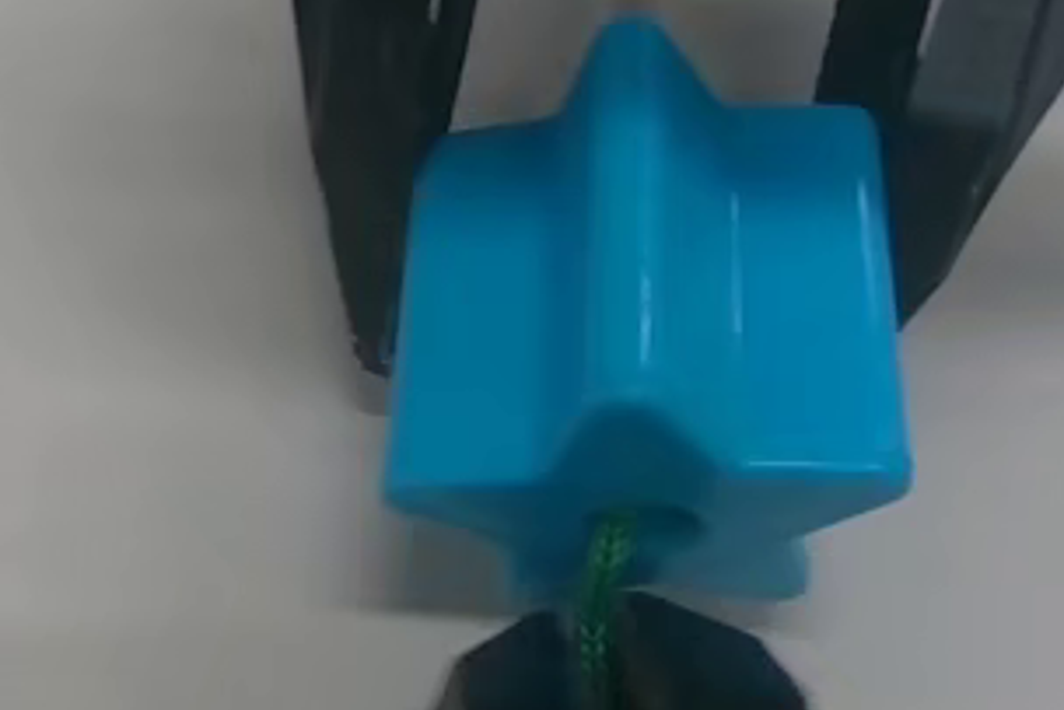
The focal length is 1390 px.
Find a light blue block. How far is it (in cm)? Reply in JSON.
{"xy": [652, 309], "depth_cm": 8.0}
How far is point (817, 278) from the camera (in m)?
0.087
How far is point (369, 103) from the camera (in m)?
0.096
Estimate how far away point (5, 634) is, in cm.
10.4
